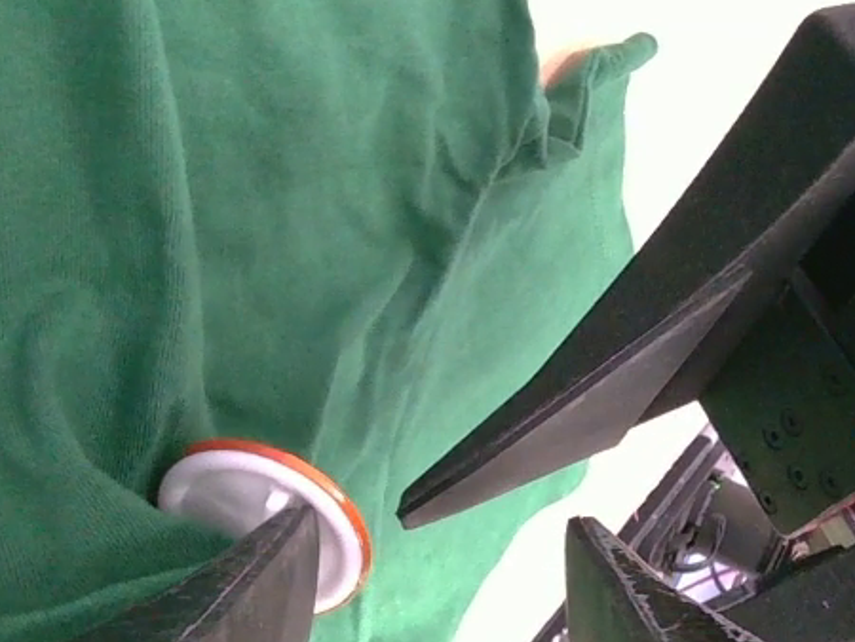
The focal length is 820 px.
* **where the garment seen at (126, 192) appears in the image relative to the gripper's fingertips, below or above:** above
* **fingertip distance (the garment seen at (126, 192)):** 77 millimetres
